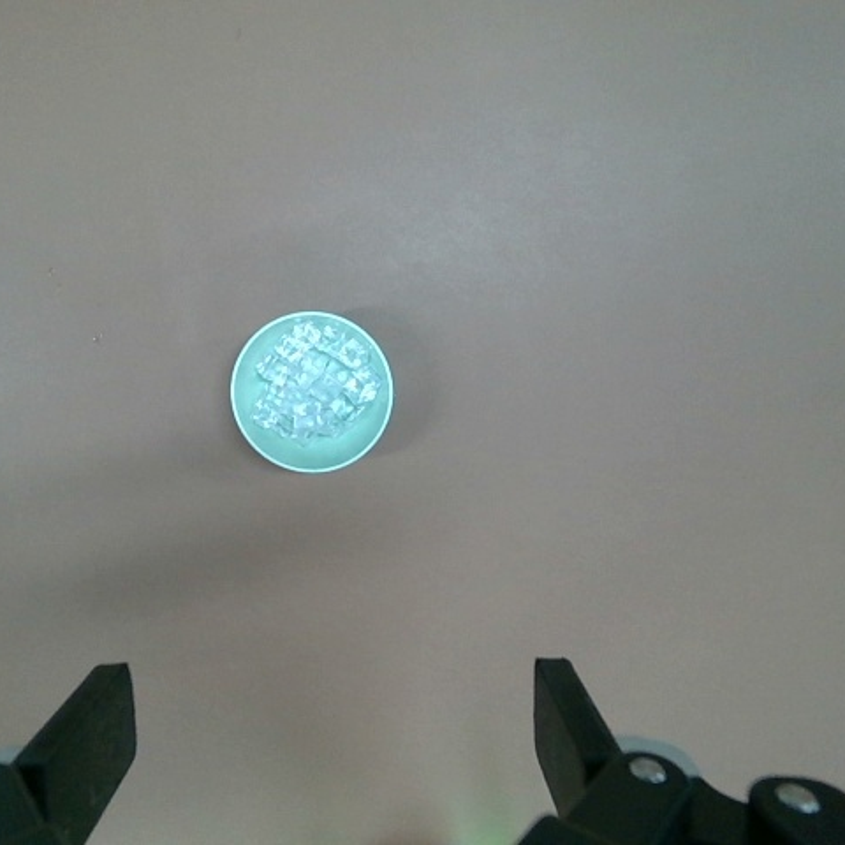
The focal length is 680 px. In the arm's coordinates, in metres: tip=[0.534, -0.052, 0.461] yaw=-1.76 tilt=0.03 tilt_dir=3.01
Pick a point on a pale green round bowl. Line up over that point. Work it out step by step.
Pale green round bowl: at (243, 412)
Spot straight below the gripper: (360, 422)
Offset right in the image ≈ -0.099 m
Offset up in the image ≈ 0.011 m
Image right, in the arm's axes = (cos(yaw), sin(yaw)) = (cos(-1.76), sin(-1.76)) = (-0.188, -0.982)
Image up, in the arm's axes = (-sin(yaw), cos(yaw)) = (0.982, -0.188)
Move = offset right × image right + offset up × image up = -0.099 × (-0.188, -0.982) + 0.011 × (0.982, -0.188) = (0.029, 0.095) m
Goal = tip + move = (0.534, -0.052) + (0.029, 0.095) = (0.563, 0.043) m
Length of the move = √(0.029² + 0.095²) = 0.099 m
Lined up before the move (within 0.02 m)? 0.099 ≥ 0.02, so no
